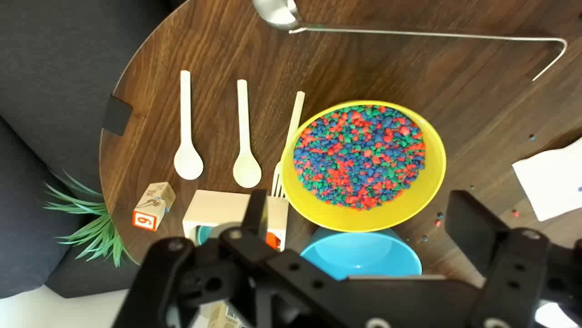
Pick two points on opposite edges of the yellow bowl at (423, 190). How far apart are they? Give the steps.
Actual size ≈ 17.2 cm
Edges: (282, 166), (446, 166)
Size in the image = 446 − 282 = 164 px
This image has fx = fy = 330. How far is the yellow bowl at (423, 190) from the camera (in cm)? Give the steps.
Distance from the camera = focal length × actual size / size in the image = 330 × 17.2 / 164 = 34.6 cm
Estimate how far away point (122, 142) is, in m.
0.436
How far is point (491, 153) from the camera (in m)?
0.410
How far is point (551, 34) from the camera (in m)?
0.326
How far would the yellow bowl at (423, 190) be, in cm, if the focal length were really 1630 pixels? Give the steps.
Distance from the camera = focal length × actual size / size in the image = 1630 × 17.2 / 164 = 171.0 cm
